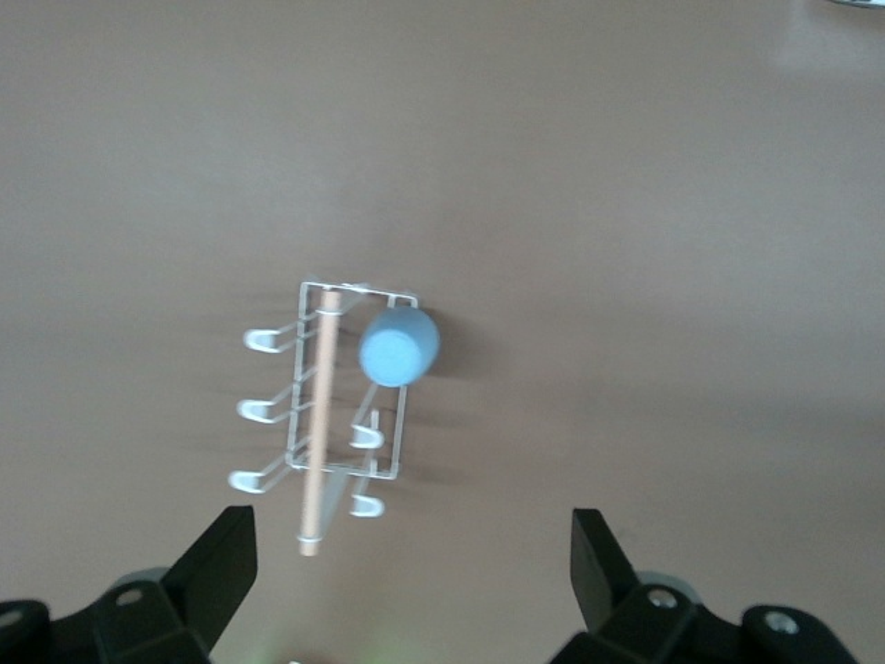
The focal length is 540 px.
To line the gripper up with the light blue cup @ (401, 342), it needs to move 30 millimeters to the left.
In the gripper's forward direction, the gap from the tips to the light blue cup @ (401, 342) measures 317 millimeters.
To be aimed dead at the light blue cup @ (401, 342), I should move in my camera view up.
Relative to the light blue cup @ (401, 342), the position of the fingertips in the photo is lower.
